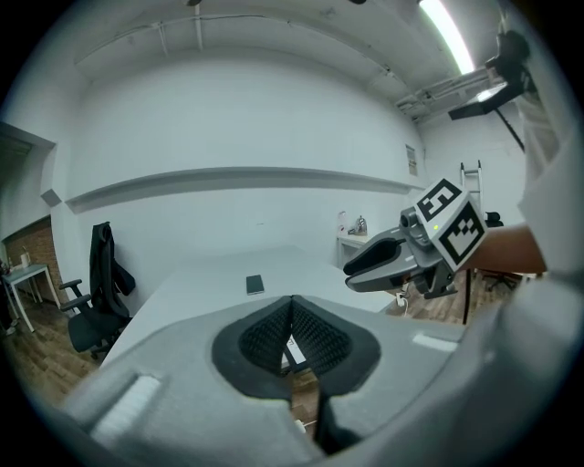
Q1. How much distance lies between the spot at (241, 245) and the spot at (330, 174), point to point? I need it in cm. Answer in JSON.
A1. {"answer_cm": 123.0}

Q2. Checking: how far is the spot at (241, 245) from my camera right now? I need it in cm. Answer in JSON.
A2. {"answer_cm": 125.2}

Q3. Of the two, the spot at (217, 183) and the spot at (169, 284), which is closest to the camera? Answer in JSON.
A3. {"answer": "spot at (169, 284)"}

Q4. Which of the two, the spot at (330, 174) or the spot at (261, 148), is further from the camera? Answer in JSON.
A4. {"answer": "spot at (330, 174)"}

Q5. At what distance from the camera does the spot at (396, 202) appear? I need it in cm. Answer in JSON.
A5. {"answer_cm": 198.0}

